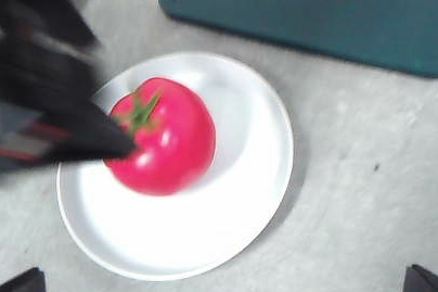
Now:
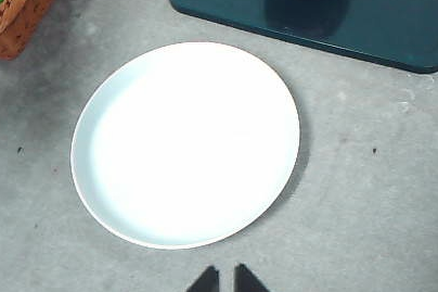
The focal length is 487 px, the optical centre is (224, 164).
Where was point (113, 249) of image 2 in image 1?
[101, 276]
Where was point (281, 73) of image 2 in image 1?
[275, 84]
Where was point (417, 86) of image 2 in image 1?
[426, 94]
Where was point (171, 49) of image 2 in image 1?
[161, 61]
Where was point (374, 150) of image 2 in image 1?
[376, 168]
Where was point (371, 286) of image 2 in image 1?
out of view
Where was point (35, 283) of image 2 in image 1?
out of view
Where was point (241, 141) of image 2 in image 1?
[233, 160]
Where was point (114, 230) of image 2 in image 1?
[100, 259]
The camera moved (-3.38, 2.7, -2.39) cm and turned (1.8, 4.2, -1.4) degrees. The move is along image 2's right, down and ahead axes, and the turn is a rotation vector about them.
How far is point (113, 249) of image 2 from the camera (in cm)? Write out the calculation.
Match in image 1: (101, 276)
Lens distortion: small
Without the rotation = (101, 276) rotated by (-1.8, -4.2, 1.4) degrees = (58, 291)
Disparity in x = 58 - 113 = -55 px
Pixels from centre = 58 - 224 = -166 px
Depth = (focal length * move right - pixels from centre * move ahead) / disparity = (487 * (-3.38) - (-166) * (-2.39)) / (-55) = (-1646.06 - 396.74) / (-55) = -2042.8 / (-55) = 37.1 cm
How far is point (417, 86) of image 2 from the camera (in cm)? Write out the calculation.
Match in image 1: (426, 94)
Lens distortion: small
Without the rotation = (426, 94) rotated by (-1.8, -4.2, 1.4) degrees = (386, 116)
Disparity in x = 386 - 417 = -31 px
Pixels from centre = 386 - 224 = 162 px
Depth = (focal length * move right - pixels from centre * move ahead) / disparity = (487 * (-3.38) - 162 * (-2.39)) / (-31) = (-1646.06 - (-387.18)) / (-31) = -1258.88 / (-31) = 40.6 cm
